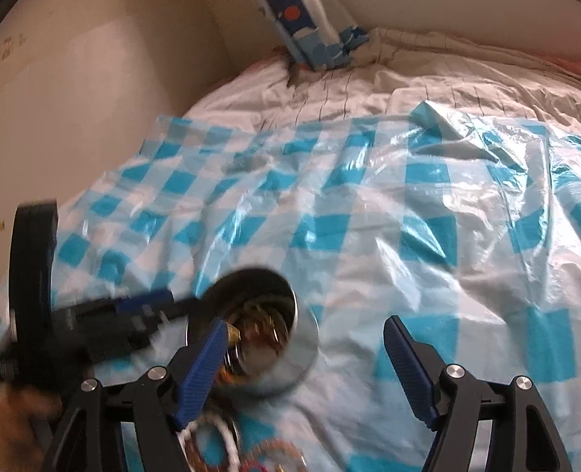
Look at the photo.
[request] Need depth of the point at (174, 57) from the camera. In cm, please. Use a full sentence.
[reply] The point at (174, 57) has a depth from the camera of 77.0 centimetres.
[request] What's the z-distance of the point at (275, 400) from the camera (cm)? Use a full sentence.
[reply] The camera is separated from the point at (275, 400) by 16.4 centimetres.
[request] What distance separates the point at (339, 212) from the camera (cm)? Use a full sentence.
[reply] The point at (339, 212) appears at a camera distance of 28.0 centimetres.
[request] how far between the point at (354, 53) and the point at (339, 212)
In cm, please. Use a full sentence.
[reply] The estimated distance from the point at (339, 212) to the point at (354, 53) is 75.7 centimetres.
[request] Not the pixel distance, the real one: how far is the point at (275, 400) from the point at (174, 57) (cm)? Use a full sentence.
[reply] The distance of the point at (275, 400) from the point at (174, 57) is about 113.7 centimetres.
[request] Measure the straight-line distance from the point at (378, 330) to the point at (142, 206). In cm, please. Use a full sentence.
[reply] As the crow flies, the point at (378, 330) to the point at (142, 206) is 44.2 centimetres.
